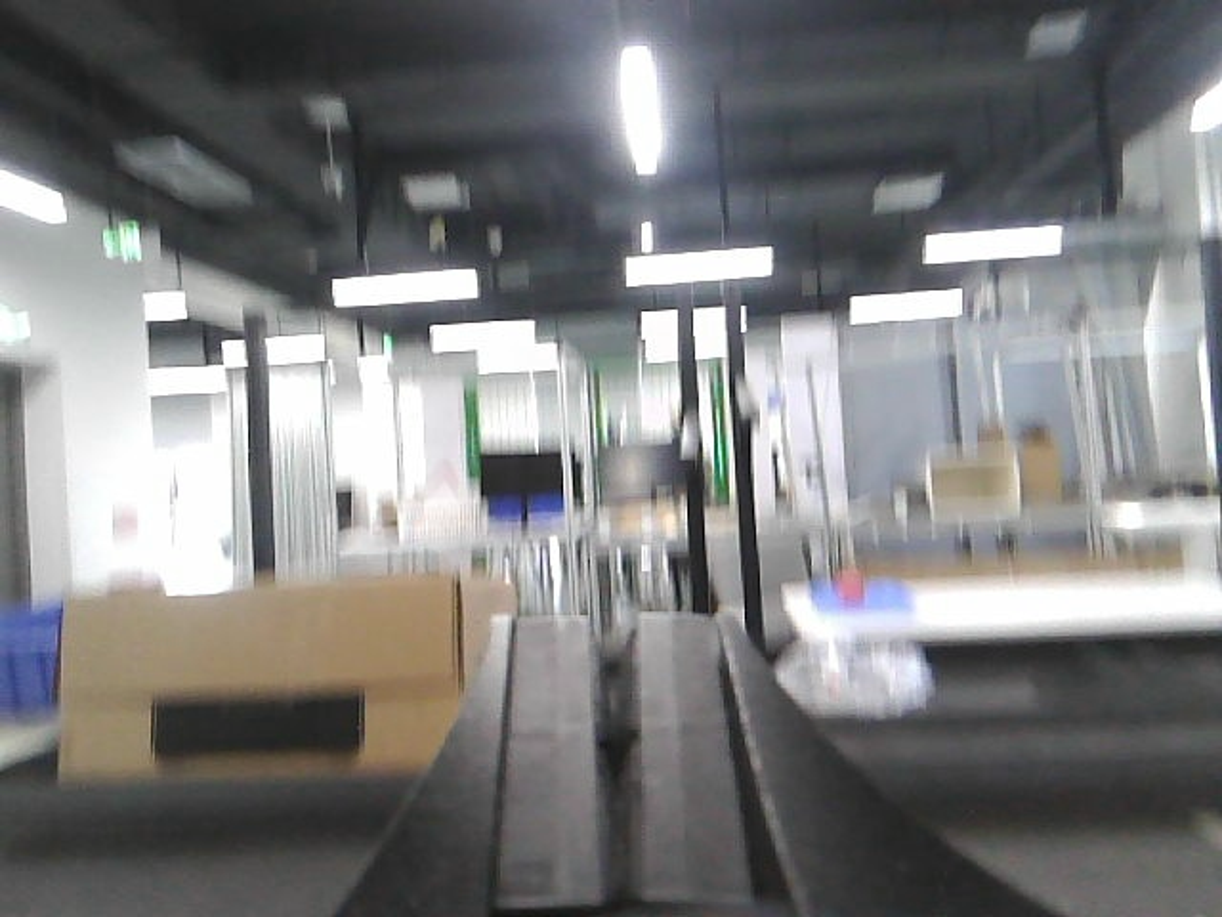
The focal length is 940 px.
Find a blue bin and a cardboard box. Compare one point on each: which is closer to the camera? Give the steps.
Blue bin: pixel (35, 673), depth ~ 166.1 cm
Cardboard box: pixel (392, 644), depth ~ 103.9 cm
Depths: 103.9 < 166.1
Answer: cardboard box
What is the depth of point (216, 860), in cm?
99.7
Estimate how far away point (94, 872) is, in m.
0.995
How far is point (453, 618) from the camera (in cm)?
103.9
